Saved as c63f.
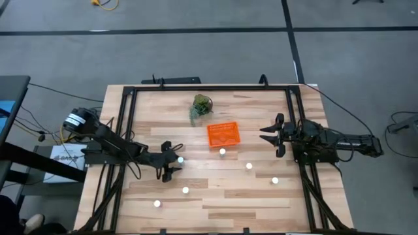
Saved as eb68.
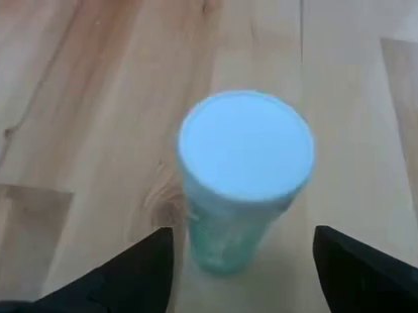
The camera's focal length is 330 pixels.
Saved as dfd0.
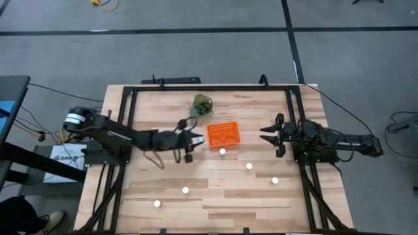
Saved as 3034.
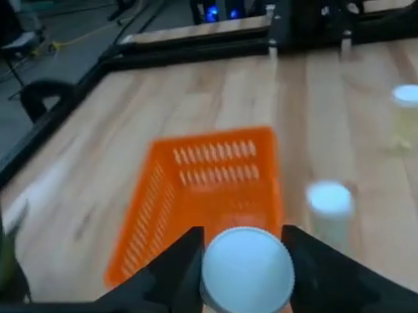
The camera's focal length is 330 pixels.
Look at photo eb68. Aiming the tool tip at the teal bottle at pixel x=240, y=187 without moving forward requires 0.6 centimeters to the left and 3.6 centimeters up.
